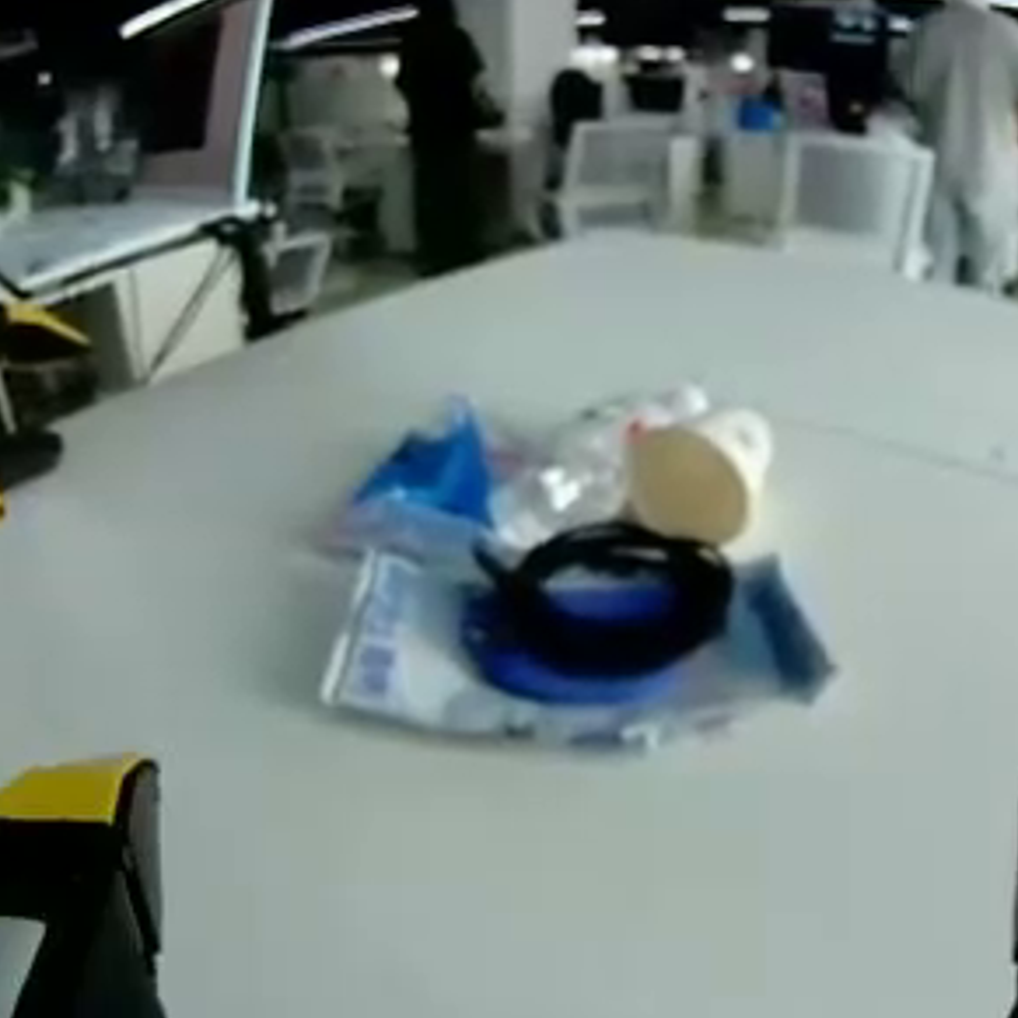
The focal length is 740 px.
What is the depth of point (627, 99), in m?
3.404
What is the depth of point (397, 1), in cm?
460.2
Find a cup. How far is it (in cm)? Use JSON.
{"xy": [701, 470], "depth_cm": 38.0}
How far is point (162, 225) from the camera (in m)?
0.612
